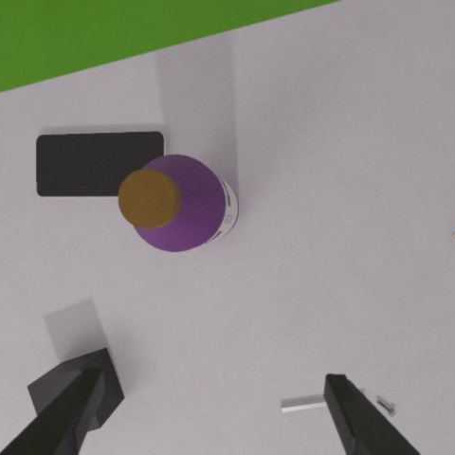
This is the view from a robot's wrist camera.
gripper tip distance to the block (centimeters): 27
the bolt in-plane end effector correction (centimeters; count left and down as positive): -16, +18
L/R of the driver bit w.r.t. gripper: right
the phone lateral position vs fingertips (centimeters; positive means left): +12
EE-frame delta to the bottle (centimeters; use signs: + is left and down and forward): +3, -3, +9
